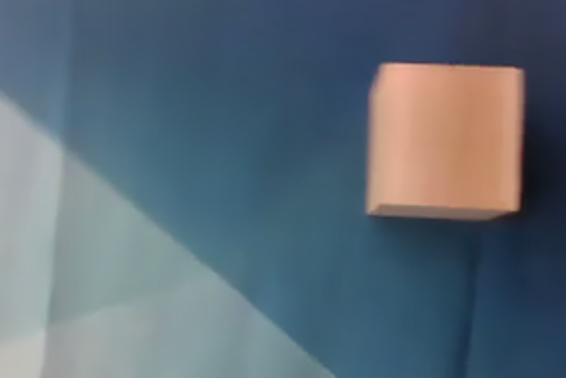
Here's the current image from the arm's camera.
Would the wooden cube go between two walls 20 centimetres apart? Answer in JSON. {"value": true}
